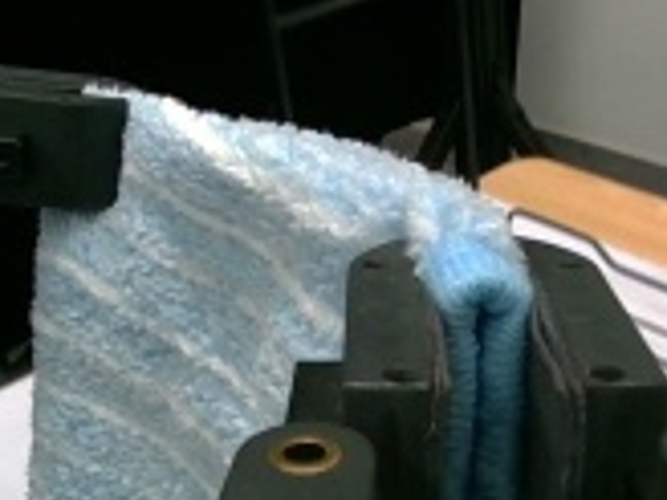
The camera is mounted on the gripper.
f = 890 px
Which is farther away in this picture, the spot at pixel (315, 225) or the spot at pixel (140, 184)?
1) the spot at pixel (140, 184)
2) the spot at pixel (315, 225)
Answer: 1
Is the spot at pixel (624, 258) farther from the camera than the spot at pixel (75, 148)?
1) Yes
2) No
Answer: 1
What depth would a depth sensor at the camera report for the spot at pixel (490, 237)?
1) 10.3 cm
2) 6.0 cm
3) 17.6 cm
Answer: 1
Estimate depth: the spot at pixel (538, 209).
1) 60.9 cm
2) 217.9 cm
3) 115.2 cm
Answer: 1
In the actual world, the spot at pixel (490, 237) is how far from the spot at pixel (140, 184)?
1) 10.1 cm
2) 18.9 cm
3) 5.4 cm
4) 35.4 cm
Answer: 1
I'd like the distance from the camera to the spot at pixel (351, 428).
1) 7.6 cm
2) 5.0 cm
Answer: 1
